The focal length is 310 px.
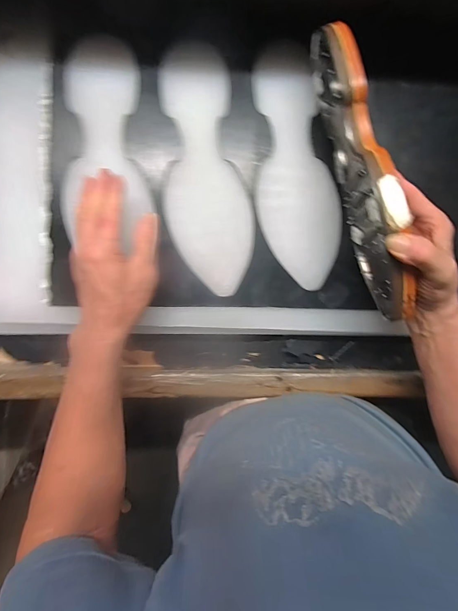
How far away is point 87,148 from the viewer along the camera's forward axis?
349mm

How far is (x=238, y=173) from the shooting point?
0.36 m

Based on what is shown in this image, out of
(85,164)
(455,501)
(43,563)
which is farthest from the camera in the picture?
(85,164)

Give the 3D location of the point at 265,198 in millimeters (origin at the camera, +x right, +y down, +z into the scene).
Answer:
(44, -128, 363)

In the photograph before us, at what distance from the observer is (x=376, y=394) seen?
0.42 m

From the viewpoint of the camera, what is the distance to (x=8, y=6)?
33.7 centimetres

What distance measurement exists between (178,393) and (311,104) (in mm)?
392

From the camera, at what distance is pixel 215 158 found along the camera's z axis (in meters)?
0.36

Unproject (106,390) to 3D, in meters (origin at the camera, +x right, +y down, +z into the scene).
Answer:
(-0.119, 0.082, 0.317)

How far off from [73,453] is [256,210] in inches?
12.32

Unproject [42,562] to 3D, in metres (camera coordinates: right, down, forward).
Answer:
(-0.155, 0.212, 0.282)

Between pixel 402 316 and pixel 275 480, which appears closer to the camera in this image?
pixel 275 480

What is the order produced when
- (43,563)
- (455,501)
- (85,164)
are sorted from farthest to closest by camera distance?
(85,164), (43,563), (455,501)

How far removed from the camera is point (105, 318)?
0.988 feet

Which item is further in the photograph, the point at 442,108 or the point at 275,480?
the point at 442,108

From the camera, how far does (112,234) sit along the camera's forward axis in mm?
299

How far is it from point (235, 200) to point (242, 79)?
0.14 m

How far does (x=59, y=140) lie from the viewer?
1.152 feet

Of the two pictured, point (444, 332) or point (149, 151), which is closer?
point (444, 332)

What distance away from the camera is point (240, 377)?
0.41 meters

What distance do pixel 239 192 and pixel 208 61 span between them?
0.15 meters

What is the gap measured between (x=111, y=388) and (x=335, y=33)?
40.1cm

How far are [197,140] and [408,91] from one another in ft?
0.88
